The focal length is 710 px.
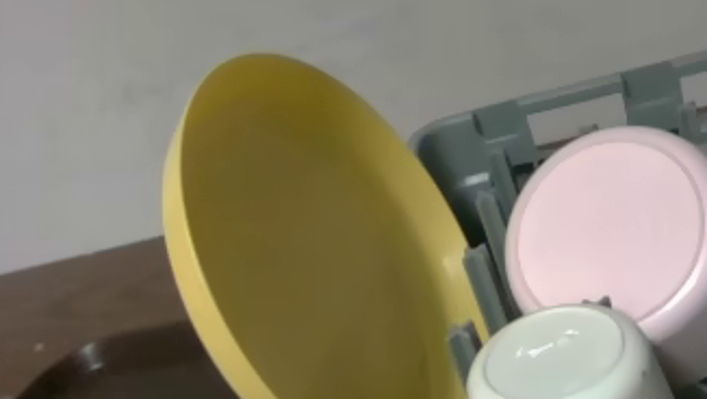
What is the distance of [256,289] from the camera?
0.818ft

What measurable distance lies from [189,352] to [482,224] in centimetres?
22.3

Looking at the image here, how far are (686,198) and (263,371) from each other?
167 millimetres

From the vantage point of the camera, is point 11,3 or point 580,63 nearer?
point 580,63

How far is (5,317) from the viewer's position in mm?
733

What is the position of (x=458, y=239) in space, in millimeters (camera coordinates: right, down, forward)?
(55, 21, 363)

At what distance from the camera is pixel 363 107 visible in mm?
351

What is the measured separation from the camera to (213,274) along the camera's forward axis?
0.732 feet

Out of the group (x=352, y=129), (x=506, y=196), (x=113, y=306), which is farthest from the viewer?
(x=113, y=306)

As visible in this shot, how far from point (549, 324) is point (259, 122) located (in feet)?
0.475

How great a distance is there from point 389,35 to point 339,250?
33.7cm

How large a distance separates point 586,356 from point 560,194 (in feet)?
0.362

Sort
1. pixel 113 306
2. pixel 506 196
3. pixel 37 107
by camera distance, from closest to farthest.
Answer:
pixel 506 196, pixel 113 306, pixel 37 107

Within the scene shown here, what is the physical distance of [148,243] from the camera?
0.768 metres

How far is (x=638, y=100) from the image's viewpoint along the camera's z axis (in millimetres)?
406

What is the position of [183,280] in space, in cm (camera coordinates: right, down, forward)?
(-4.9, 2.4, 21.8)

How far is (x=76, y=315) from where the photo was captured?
66.9 centimetres

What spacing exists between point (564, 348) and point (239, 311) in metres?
0.101

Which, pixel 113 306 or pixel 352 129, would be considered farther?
pixel 113 306

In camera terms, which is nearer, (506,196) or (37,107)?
(506,196)

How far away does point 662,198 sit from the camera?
0.261 meters

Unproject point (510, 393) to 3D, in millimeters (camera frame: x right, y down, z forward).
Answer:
(45, 56, 195)

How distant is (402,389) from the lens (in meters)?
0.288
